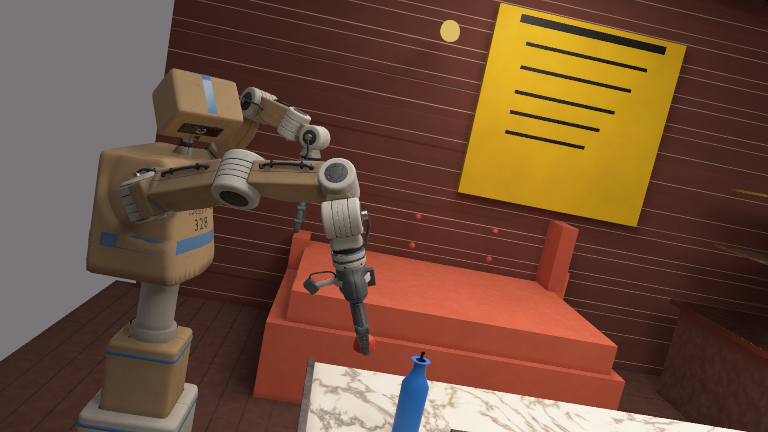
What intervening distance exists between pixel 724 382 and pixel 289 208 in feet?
10.528

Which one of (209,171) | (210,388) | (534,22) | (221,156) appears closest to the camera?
(209,171)

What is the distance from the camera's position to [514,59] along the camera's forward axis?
13.443ft

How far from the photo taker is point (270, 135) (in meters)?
4.136

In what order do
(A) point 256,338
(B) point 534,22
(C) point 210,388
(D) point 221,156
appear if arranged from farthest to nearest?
(B) point 534,22 → (A) point 256,338 → (C) point 210,388 → (D) point 221,156

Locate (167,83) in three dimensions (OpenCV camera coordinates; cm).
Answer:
(-52.7, -32.3, 136.0)

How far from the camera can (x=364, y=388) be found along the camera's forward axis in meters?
1.460

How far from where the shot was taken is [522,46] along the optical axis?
408.5 cm

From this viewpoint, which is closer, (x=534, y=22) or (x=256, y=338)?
(x=256, y=338)

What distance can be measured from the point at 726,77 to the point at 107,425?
4.668 meters

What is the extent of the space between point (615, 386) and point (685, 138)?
7.258 ft

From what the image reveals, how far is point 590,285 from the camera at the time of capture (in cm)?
450.4

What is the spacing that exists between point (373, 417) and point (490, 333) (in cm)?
191.5

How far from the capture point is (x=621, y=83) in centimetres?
417.9

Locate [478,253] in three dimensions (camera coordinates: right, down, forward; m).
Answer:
(0.744, 0.295, 4.397)

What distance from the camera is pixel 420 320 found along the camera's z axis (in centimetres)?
308.8

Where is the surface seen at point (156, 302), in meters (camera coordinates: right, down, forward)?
(-0.611, 0.232, 1.499)

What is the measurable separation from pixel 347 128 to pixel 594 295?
2390 millimetres

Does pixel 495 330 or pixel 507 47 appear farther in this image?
pixel 507 47

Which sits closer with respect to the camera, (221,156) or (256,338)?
(221,156)

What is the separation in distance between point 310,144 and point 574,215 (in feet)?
11.116

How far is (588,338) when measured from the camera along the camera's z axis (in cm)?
323.0

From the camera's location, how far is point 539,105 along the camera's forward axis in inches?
164.07
